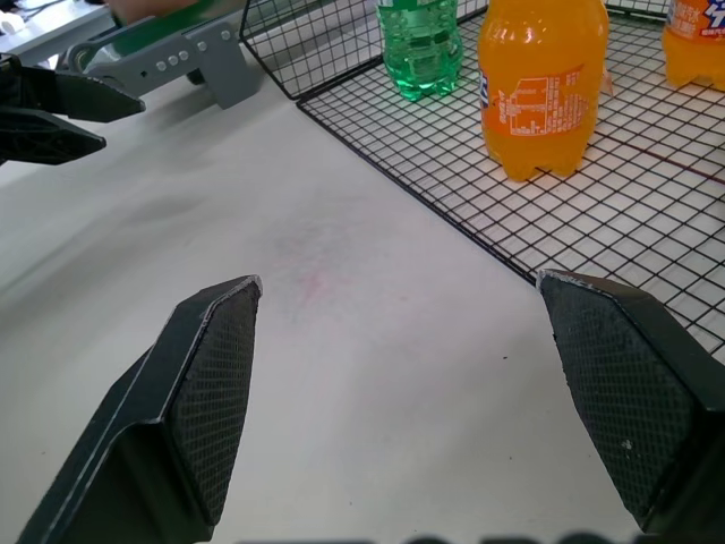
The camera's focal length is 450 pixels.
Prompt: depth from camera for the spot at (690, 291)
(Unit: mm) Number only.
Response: 184

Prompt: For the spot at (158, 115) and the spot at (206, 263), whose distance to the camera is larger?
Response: spot at (158, 115)

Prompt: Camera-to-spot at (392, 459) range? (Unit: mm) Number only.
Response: 165

